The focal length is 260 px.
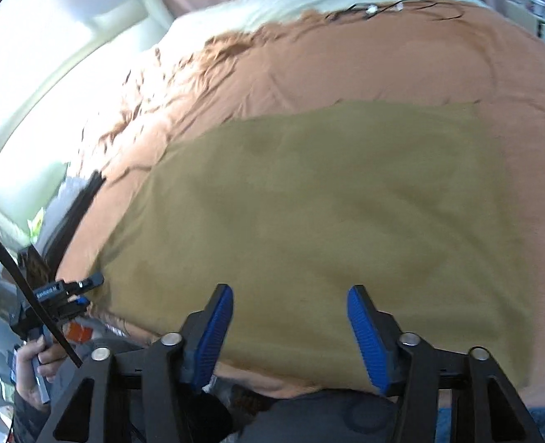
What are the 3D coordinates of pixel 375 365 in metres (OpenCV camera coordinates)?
(0.034, 0.049, 0.075)

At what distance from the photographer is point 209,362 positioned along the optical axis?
79mm

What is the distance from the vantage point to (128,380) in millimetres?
63

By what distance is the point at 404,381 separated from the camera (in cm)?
6.0

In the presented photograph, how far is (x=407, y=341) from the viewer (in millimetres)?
73

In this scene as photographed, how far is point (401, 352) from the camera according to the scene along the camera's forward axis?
0.07 meters

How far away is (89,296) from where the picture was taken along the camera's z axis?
416 mm

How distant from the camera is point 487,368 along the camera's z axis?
0.05 meters

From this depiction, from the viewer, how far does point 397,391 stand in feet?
0.20

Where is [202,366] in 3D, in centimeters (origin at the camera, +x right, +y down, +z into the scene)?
(-2.3, 4.5, 7.3)

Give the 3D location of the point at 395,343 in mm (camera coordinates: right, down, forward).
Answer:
(40, 40, 74)

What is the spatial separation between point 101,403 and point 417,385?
0.09 metres

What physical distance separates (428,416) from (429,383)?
0.01 meters

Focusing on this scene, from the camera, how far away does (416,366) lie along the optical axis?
0.06m

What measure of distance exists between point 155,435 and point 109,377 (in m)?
0.03
